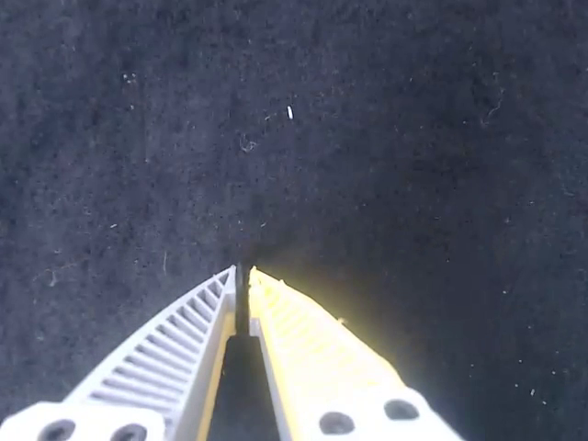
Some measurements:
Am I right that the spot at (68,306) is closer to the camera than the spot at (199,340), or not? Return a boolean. false
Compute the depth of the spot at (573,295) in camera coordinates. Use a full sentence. The distance between the lens and the spot at (573,295) is 14.3 cm.
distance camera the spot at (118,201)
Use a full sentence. The z-distance from the camera to the spot at (118,201) is 13.0 cm.
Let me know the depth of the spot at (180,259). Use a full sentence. The distance between the lens and the spot at (180,259) is 13.1 cm.
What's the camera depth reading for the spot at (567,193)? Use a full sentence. From the look of it, the spot at (567,193) is 14.5 cm from the camera.
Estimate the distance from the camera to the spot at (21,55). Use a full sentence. The estimated depth of the spot at (21,55) from the camera is 12.9 cm.
